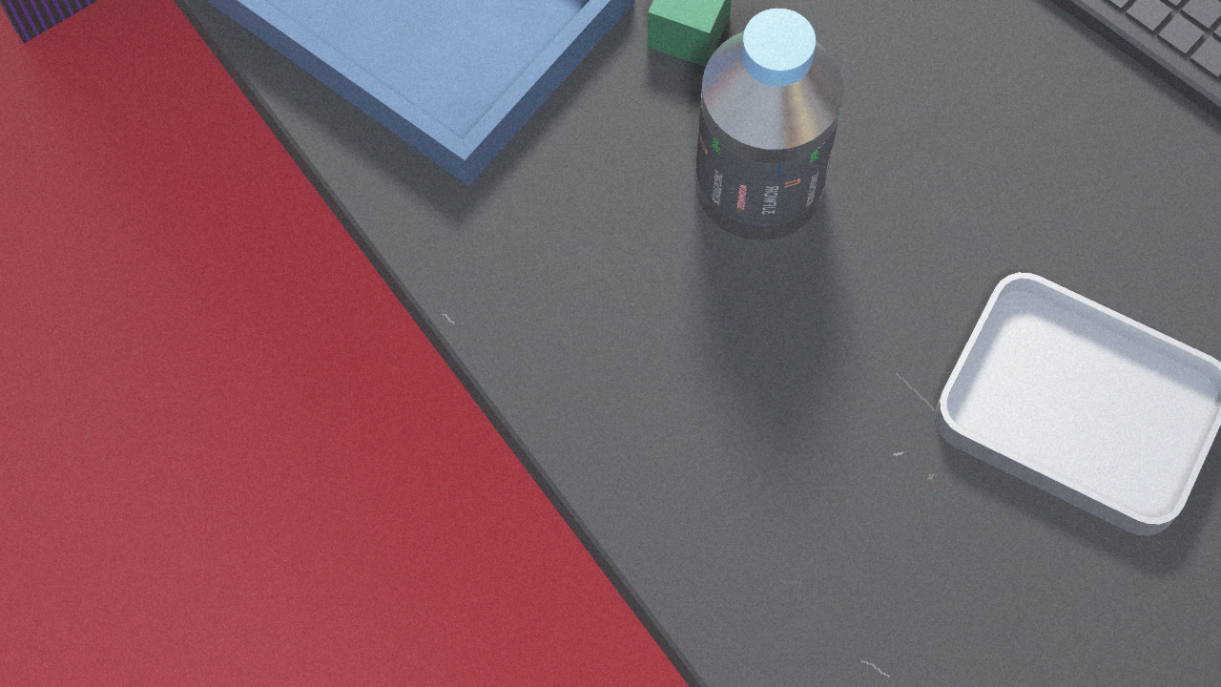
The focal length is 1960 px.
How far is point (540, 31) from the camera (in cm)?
96.1
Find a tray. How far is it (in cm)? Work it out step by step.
Position in the image: (1083, 404)
Endpoints: (965, 346), (1204, 460)
Apparent span = √((1204 − 965)² + (460 − 346)²) = 265 px
Actual span ≈ 11.6 cm
Distance = focal length × actual span / apparent span = 1960 × 11.6 / 265 = 85.8 cm
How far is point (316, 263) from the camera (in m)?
1.902
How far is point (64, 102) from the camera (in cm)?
197.3
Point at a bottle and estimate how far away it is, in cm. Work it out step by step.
Position in the image: (767, 127)
Endpoints: (700, 111), (834, 136)
Apparent span = √((834 − 700)² + (136 − 111)²) = 136 px
Actual span ≈ 5.9 cm
Distance = focal length × actual span / apparent span = 1960 × 5.9 / 136 = 85.0 cm
